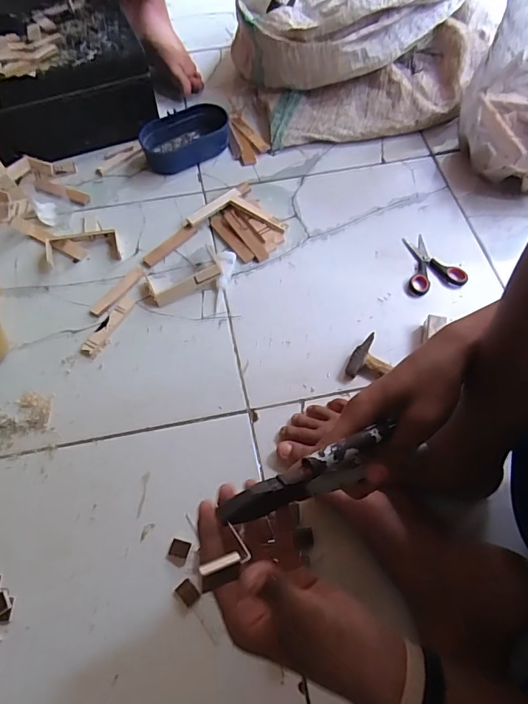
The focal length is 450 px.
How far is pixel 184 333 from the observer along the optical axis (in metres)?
0.63

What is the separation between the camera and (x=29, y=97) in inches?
27.43

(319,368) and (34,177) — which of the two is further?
(34,177)

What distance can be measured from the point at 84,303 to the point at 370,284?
0.42m

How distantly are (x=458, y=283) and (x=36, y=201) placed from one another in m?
0.66

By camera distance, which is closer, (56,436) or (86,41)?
(56,436)

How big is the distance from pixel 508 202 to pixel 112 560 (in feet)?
2.54

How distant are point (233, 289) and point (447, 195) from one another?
1.275 feet

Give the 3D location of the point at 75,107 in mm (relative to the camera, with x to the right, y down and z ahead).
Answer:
(-298, -384, 740)

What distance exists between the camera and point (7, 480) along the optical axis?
527 millimetres

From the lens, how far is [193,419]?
0.57m

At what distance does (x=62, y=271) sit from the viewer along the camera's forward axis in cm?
68.8

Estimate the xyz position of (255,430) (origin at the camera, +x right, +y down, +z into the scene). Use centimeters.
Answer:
(-1.1, 10.1, 56.6)

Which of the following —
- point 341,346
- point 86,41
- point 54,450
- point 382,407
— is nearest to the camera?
point 382,407

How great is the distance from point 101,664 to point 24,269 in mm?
533

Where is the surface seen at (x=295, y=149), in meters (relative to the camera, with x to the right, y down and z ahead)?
(0.054, -0.346, 0.804)

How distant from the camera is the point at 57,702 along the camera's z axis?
0.42 m

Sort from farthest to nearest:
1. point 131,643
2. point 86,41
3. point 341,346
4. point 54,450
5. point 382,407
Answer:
1. point 86,41
2. point 341,346
3. point 54,450
4. point 131,643
5. point 382,407

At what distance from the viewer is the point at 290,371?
60.6cm

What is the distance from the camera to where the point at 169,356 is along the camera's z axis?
24.24 inches

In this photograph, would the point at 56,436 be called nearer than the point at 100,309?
Yes

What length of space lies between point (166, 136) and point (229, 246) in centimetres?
25.1

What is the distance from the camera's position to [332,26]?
73.6cm
